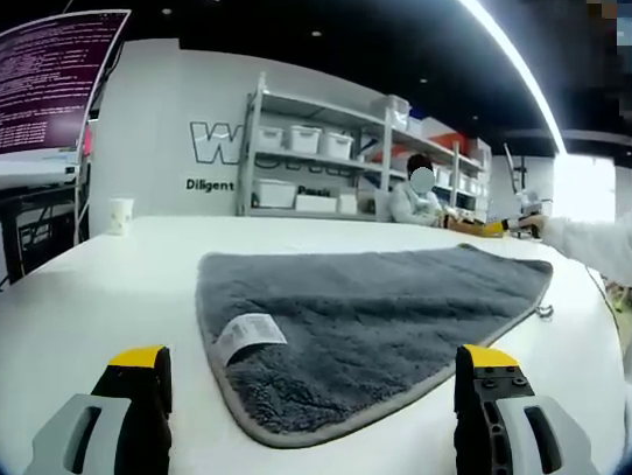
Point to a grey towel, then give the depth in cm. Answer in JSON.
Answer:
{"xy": [365, 318], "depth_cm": 19.8}

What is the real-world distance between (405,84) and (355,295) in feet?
12.132

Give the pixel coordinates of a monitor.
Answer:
(27, 84)

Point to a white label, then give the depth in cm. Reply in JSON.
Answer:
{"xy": [246, 335], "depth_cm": 14.0}

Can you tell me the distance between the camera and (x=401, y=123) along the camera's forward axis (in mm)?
2770

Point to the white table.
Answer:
(74,312)

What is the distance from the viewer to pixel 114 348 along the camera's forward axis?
0.377 feet

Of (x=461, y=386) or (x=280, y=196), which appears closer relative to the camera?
(x=461, y=386)

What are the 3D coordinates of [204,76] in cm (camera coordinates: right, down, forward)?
(-124.5, -182.5, 215.3)

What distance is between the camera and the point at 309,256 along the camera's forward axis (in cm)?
42.0

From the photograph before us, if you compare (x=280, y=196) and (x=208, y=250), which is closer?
(x=208, y=250)

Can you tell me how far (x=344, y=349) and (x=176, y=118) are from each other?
9.231 ft

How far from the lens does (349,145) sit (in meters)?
2.432

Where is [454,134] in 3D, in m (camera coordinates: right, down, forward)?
(2.912, -2.163, 4.300)

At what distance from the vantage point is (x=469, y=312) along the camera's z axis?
216 mm

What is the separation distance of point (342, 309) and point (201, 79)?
9.737 ft

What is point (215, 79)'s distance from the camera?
2.224 meters

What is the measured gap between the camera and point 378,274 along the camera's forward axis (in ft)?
1.134

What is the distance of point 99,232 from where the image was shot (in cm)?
181.0

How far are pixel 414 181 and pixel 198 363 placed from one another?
2.002m

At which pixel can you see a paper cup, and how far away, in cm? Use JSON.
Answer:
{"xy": [118, 215], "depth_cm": 43.9}

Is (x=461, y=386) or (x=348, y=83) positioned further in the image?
(x=348, y=83)
